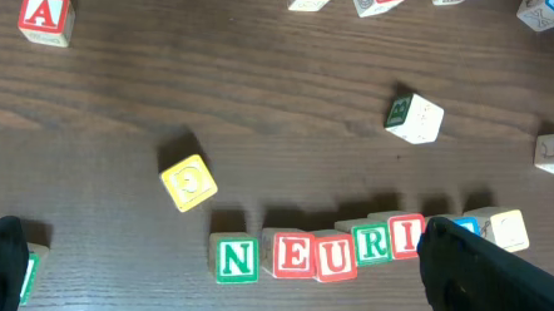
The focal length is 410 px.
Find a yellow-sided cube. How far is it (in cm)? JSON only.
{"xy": [187, 179], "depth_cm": 28.1}
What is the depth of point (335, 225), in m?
0.324
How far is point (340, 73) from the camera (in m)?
0.351
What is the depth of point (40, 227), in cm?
28.4
